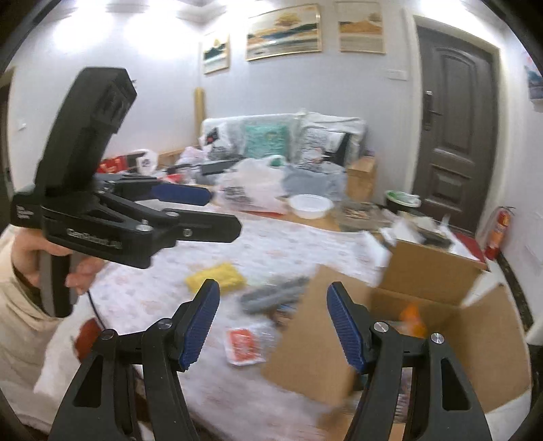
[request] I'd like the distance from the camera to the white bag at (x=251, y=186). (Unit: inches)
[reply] Around 23.9in.
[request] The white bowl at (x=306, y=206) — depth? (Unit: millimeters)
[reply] Maybe 651mm.
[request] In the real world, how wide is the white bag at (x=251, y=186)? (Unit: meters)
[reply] Probably around 0.219m.
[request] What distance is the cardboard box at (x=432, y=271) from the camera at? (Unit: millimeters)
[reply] 176mm.
